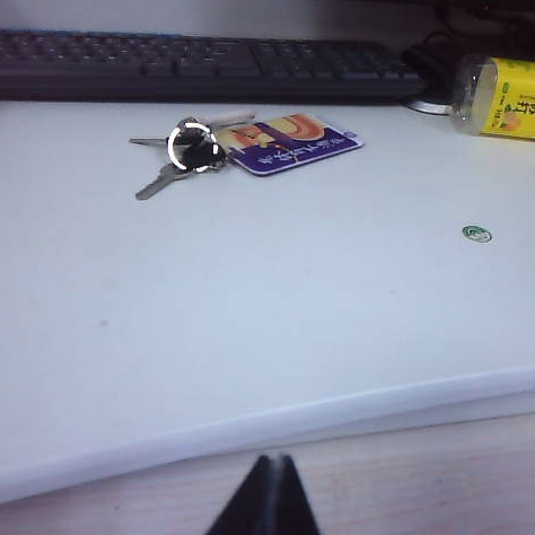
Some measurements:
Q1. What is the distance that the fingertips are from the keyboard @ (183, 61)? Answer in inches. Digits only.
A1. 16.3

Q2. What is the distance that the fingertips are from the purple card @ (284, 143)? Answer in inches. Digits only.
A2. 12.2

